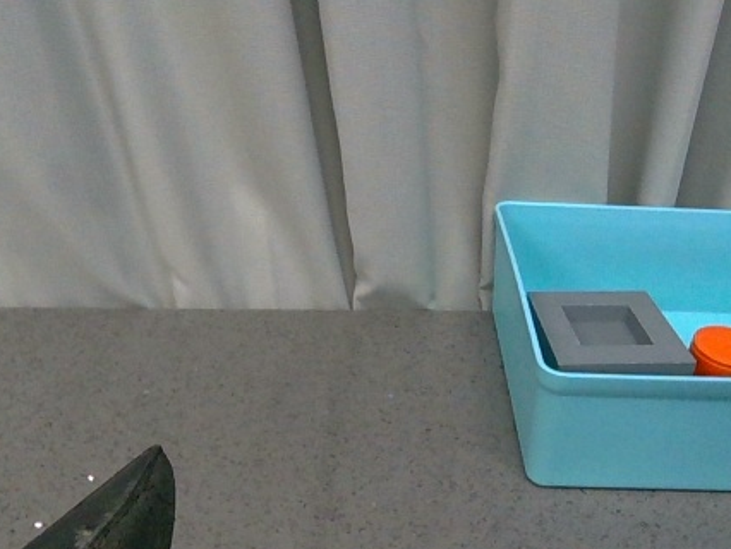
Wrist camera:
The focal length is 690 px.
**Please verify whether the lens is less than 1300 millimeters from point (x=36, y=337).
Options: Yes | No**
Yes

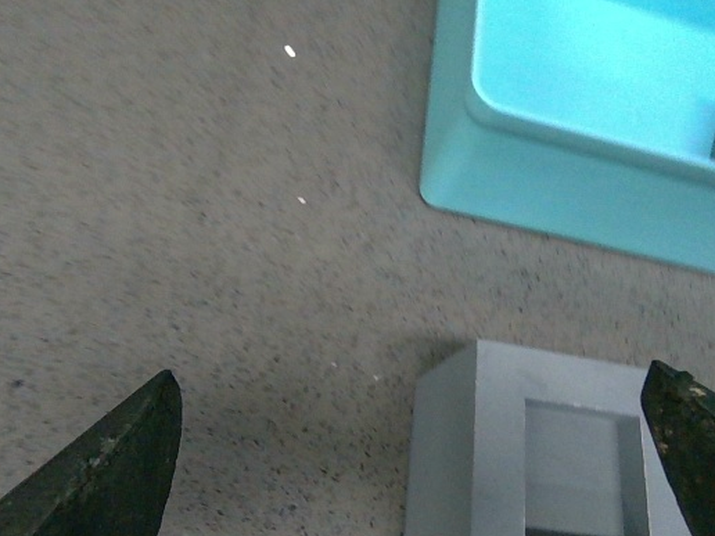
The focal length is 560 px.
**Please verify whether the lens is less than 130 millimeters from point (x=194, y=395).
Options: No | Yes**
No

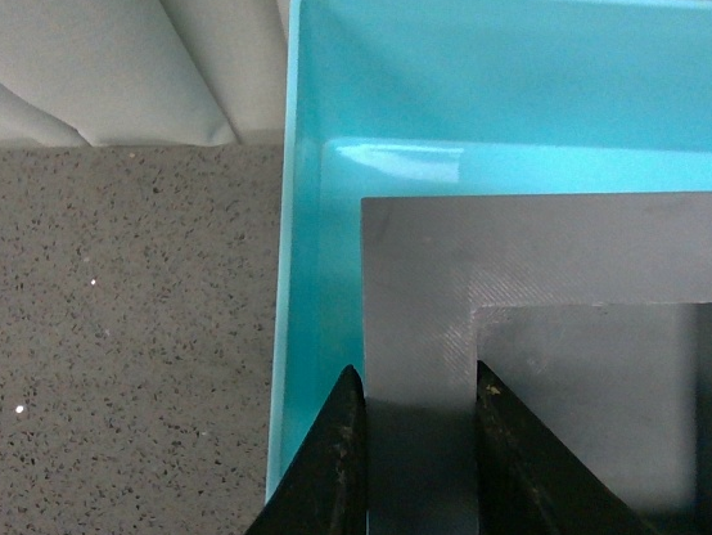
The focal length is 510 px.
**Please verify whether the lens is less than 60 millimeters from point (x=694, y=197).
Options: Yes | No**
No

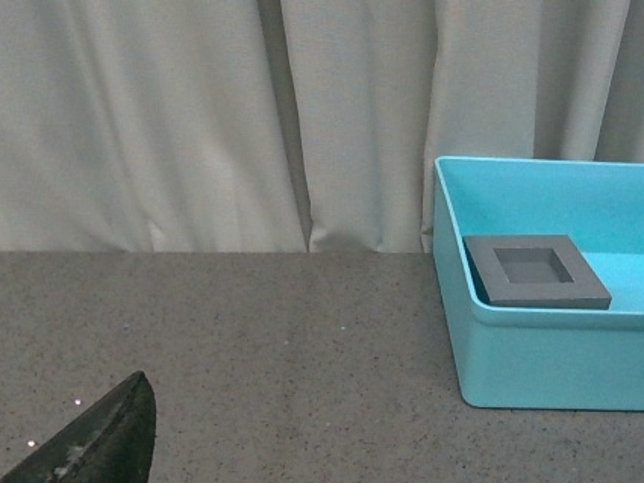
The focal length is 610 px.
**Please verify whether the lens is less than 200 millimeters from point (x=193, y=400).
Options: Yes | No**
No

